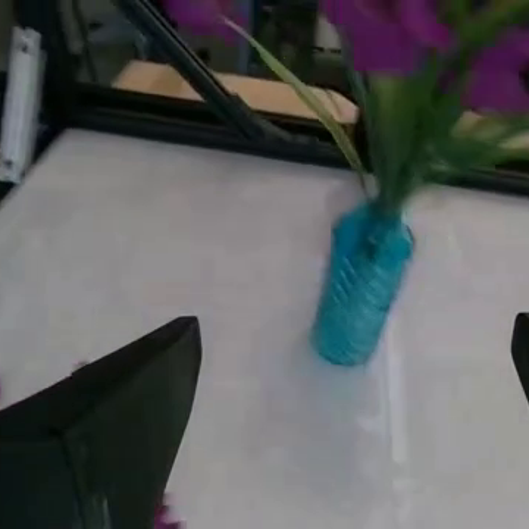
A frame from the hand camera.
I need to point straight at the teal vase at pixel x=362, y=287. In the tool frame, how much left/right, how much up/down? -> Move 26 mm right and 68 mm down.
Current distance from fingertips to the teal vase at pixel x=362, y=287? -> 202 mm from the fingertips.
